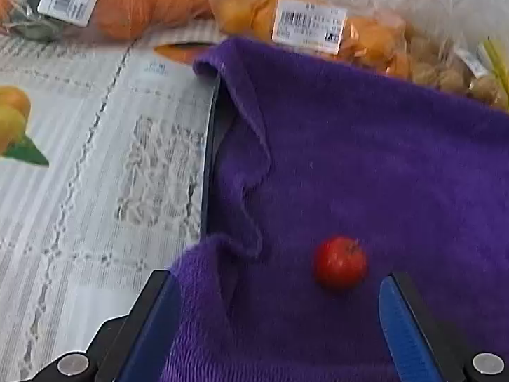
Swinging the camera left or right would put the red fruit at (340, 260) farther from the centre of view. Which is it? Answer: left
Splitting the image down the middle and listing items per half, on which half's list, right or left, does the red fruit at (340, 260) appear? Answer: right
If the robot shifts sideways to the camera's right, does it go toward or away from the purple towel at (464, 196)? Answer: toward
